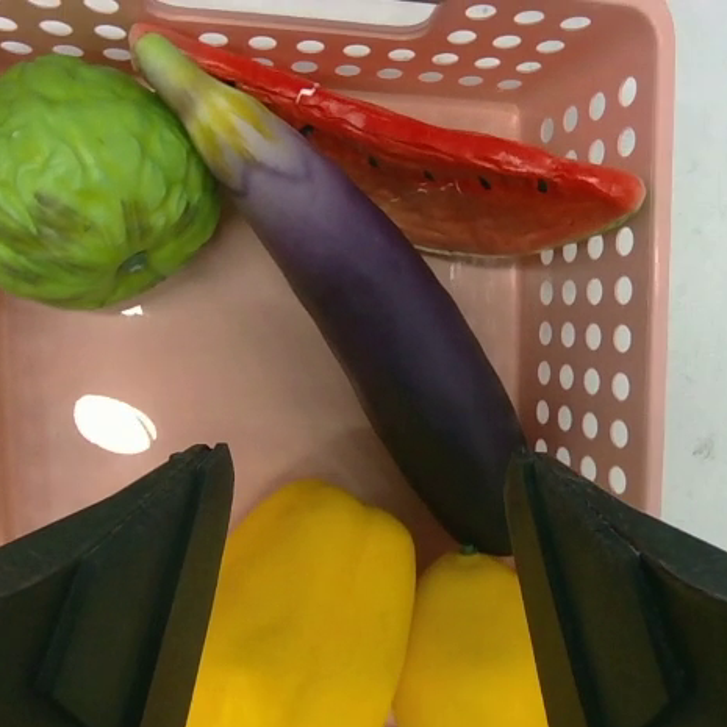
Which word wrongly describes where the yellow pepper seen at 304,649 is relative to the green round fruit seen at 78,194, left or right?
Left
Would pushing the green round fruit seen at 78,194 toward the gripper mean moving it rightward in the camera's view?
Yes
